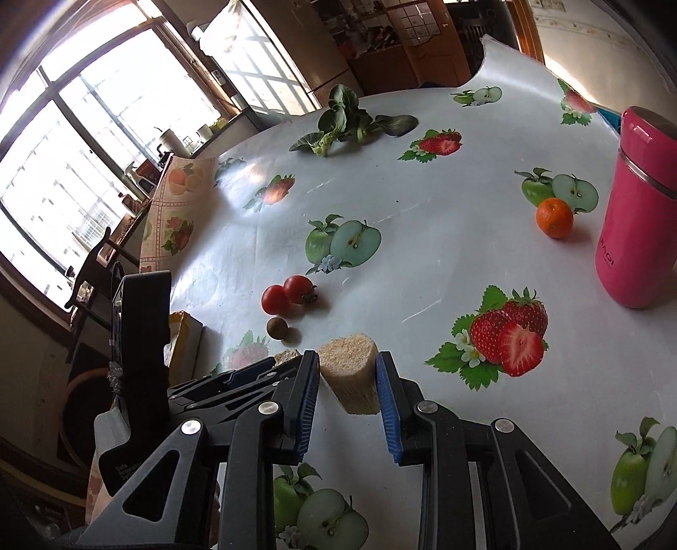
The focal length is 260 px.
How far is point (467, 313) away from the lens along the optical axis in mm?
182

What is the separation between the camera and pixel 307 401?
0.284 feet

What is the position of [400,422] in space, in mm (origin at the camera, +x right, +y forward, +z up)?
(17, 72, -40)

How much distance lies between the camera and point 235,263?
14.04 inches

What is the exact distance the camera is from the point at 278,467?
0.579 ft

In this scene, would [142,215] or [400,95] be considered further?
[142,215]

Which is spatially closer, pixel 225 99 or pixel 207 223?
pixel 207 223

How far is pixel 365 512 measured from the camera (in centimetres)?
13.0

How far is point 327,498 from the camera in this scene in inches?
5.74

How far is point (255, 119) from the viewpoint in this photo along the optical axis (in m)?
1.449

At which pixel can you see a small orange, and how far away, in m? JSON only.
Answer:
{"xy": [555, 218], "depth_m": 0.155}

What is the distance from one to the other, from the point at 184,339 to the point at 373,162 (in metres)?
0.352

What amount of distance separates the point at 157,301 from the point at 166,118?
5.849ft

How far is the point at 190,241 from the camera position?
0.449 meters

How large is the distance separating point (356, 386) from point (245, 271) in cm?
27.6

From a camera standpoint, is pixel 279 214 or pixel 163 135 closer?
pixel 279 214

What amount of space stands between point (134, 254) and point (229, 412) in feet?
4.604

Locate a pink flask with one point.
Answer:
[639,211]

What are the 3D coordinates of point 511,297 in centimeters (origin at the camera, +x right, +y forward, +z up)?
(12.5, 16.8, -0.5)
